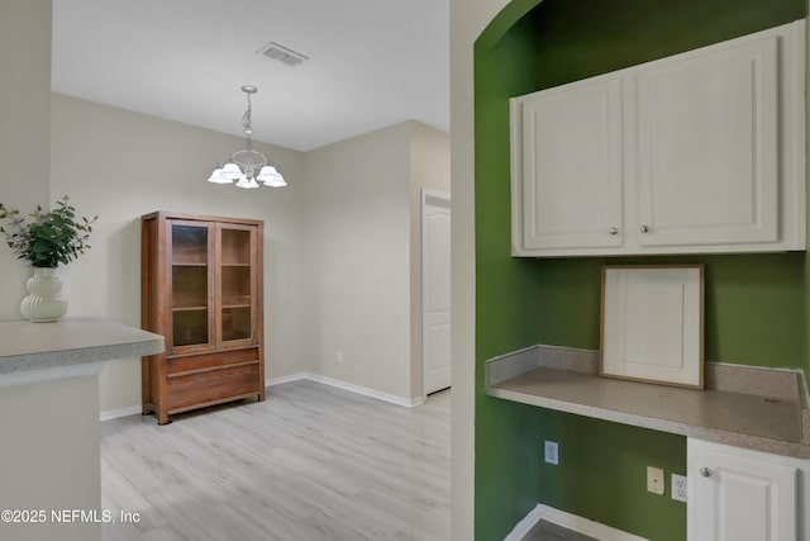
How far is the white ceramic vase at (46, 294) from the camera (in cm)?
149.1
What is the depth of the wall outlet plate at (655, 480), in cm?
194.0
